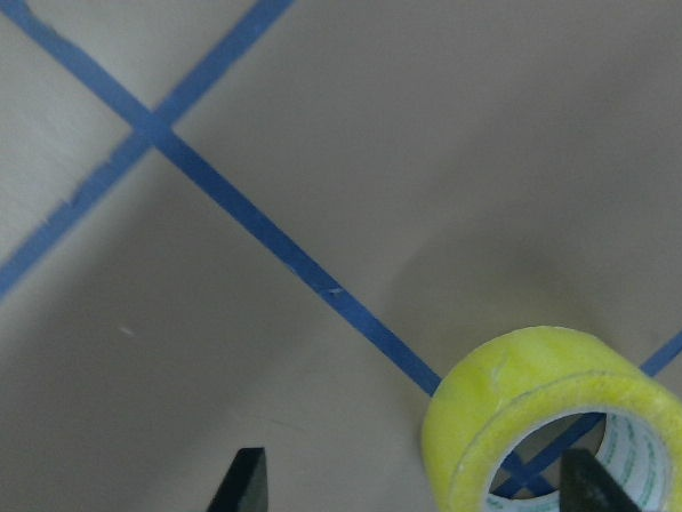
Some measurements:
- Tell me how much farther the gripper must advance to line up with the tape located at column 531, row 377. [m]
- 0.053 m.
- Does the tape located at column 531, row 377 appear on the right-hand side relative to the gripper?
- Yes.
